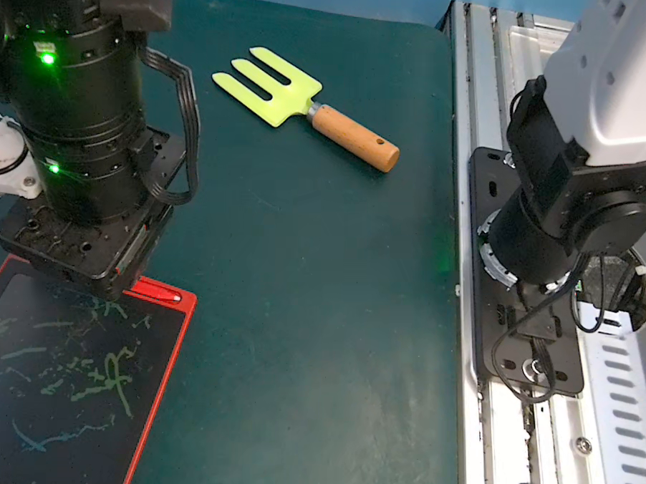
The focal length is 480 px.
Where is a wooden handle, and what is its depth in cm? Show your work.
Location: (334, 123)
Opposite edges: (310, 110), (395, 163)
Size in the image = sqrt((395 - 310)^2 + (163 - 110)^2) = 100 px
Real size: about 8.5 cm
Depth = focal length * real size / size in the image = 480 * 8.5 / 100 = 40.8 cm
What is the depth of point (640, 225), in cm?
26.9
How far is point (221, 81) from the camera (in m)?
0.450
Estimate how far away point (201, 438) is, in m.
0.299
